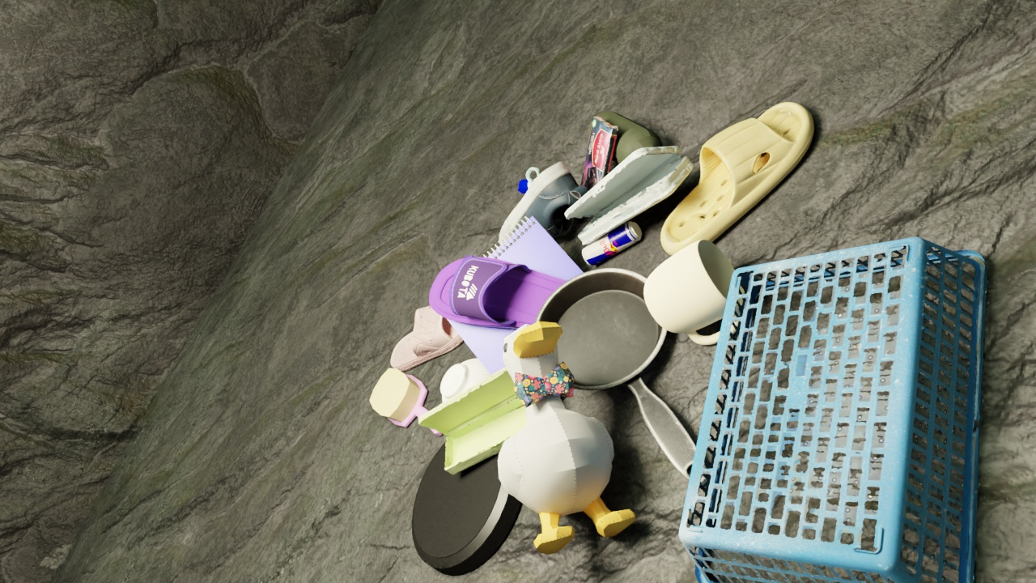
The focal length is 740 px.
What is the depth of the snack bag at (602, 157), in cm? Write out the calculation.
Edges: (600, 116), (588, 190)
Real span parallel to the image plane ≈ 12.1 cm
Span in the image = √((600 − 588)² + (190 − 116)²) = 75 px
Distance = focal length × real span ÷ span in the image = 740 × 12.1 ÷ 75 = 119.4 cm
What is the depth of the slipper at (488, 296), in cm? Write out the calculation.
Edges: (432, 283), (544, 301)
Real span parallel to the image plane ≈ 16.9 cm
Span in the image = √((544 − 432)² + (301 − 283)²) = 113 px
Distance = focal length × real span ÷ span in the image = 740 × 16.9 ÷ 113 = 110.7 cm
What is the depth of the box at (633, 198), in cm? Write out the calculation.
Edges: (568, 219), (680, 152)
Real span parallel to the image plane ≈ 19.4 cm
Span in the image = √((680 − 568)² + (219 − 152)²) = 131 px
Distance = focal length × real span ÷ span in the image = 740 × 19.4 ÷ 131 = 109.6 cm
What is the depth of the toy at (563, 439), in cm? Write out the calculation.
Edges: (538, 321), (603, 536)
Real span parallel to the image plane ≈ 27.4 cm
Span in the image = √((603 − 538)² + (536 − 321)²) = 225 px
Distance = focal length × real span ÷ span in the image = 740 × 27.4 ÷ 225 = 90.1 cm
